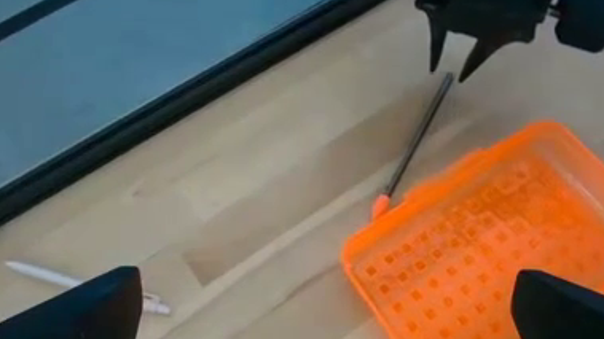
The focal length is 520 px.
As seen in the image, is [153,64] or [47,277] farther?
[153,64]

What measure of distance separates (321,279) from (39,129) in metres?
1.29

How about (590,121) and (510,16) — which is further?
(590,121)

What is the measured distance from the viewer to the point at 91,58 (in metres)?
1.55

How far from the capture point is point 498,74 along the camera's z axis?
49.6 centimetres

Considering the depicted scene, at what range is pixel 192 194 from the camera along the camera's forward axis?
43.5 centimetres

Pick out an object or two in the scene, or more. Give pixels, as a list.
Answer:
- perforated lid [505, 274]

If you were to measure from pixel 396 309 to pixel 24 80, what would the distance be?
58.47 inches

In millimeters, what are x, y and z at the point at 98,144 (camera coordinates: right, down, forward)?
(-177, -22, 441)

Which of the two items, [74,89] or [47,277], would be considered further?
[74,89]

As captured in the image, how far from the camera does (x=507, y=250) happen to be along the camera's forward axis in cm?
40.6

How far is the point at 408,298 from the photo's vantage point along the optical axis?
38.8 cm

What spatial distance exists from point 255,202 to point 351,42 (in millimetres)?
193

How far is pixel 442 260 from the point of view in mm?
402

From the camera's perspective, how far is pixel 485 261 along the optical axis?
40.2cm

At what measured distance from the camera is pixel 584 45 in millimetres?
391

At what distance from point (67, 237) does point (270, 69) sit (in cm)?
23.8

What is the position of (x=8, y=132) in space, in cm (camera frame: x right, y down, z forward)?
(-82.8, -10.3, 142.2)
